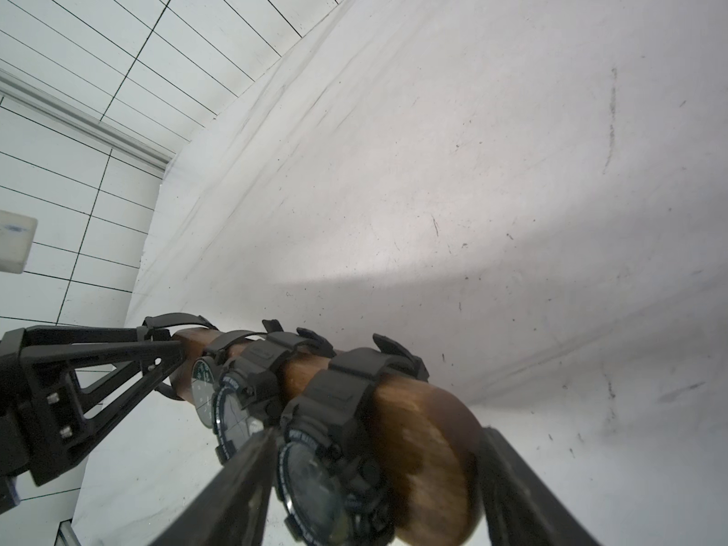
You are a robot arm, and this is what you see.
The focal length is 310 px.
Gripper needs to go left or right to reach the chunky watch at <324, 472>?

Left

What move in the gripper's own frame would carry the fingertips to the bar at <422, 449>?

Right by 0.014 metres, down by 0.002 metres and forward by 0.001 metres

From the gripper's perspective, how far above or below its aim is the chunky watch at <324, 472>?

Down by 0.013 metres

